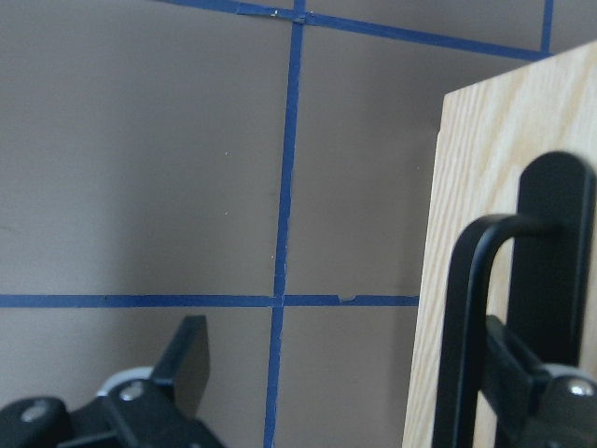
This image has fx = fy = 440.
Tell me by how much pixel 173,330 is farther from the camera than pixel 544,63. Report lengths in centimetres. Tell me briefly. Something like 15.7 cm.
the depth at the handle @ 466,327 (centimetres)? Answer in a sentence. I'd estimate 13.5 cm.
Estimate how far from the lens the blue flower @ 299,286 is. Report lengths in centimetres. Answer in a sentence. I can't see the blue flower here.
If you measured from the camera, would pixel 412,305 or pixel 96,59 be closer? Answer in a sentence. Pretty sure it's pixel 96,59.
